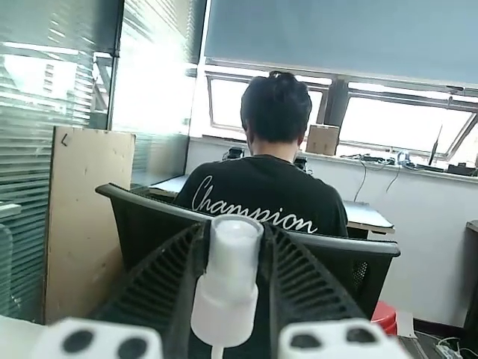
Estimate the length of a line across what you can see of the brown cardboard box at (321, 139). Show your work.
Actual span ≈ 17.6 cm
Edge pixels: (320, 153), (324, 125)
Apparent span = √((324 - 320)² + (153 - 125)²) = 28 px
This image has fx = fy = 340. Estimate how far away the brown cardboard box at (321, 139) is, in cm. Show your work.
Distance from the camera = focal length × actual span / apparent span = 340 × 17.6 / 28 = 213.7 cm
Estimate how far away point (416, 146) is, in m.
2.064
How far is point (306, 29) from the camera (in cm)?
203.5
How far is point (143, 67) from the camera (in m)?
1.385
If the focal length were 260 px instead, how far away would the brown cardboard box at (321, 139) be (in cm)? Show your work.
Distance from the camera = focal length × actual span / apparent span = 260 × 17.6 / 28 = 163.4 cm
